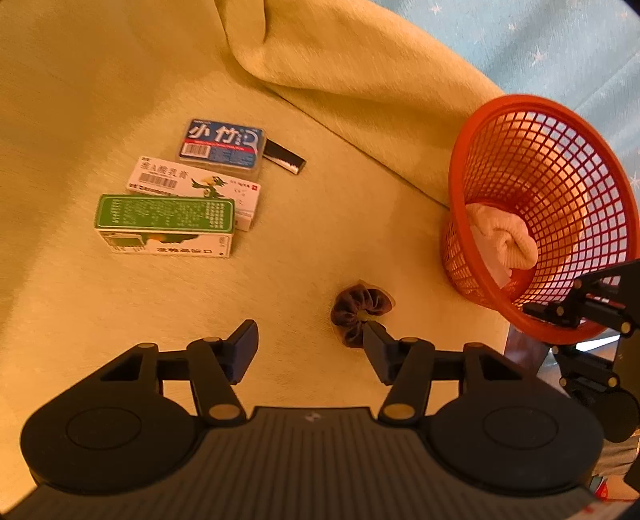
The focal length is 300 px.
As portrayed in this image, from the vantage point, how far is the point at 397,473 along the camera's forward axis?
0.043m

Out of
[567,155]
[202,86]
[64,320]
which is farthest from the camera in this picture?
[202,86]

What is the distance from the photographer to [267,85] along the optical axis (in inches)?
13.64

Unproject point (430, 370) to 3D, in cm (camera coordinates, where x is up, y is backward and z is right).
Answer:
(-3.2, -8.0, 3.2)

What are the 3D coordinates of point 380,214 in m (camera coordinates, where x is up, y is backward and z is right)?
(0.052, -0.346, 0.072)

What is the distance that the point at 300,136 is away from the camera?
34.1 centimetres

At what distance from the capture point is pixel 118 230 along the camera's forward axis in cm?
19.3

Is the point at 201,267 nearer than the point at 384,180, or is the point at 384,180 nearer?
the point at 201,267

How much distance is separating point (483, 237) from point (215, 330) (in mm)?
274

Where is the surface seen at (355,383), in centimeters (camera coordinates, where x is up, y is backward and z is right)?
(-11.7, -27.1, 3.5)

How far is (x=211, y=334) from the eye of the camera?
0.238m

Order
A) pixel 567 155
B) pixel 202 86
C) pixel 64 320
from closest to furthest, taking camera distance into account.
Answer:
pixel 64 320
pixel 567 155
pixel 202 86

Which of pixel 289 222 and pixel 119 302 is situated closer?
pixel 119 302

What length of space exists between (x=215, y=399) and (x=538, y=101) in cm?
30.3

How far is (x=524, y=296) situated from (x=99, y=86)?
1.682 feet

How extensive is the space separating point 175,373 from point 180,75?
0.332 metres

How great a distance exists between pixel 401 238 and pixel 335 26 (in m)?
0.249

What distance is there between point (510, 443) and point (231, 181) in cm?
26.9

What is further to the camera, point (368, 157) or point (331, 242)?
point (368, 157)

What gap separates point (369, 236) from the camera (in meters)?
0.329

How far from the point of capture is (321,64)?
0.289 meters

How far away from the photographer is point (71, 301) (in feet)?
0.631

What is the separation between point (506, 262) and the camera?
0.280 m
